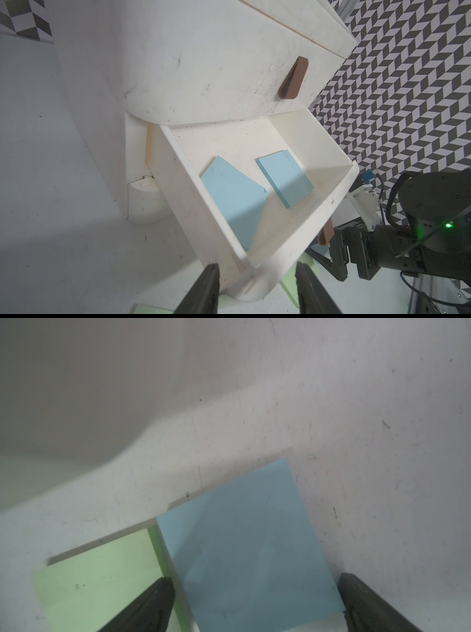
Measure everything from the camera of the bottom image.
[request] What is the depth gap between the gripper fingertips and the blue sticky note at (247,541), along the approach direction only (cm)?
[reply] 0.6 cm.
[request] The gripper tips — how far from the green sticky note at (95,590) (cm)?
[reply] 9.2 cm.
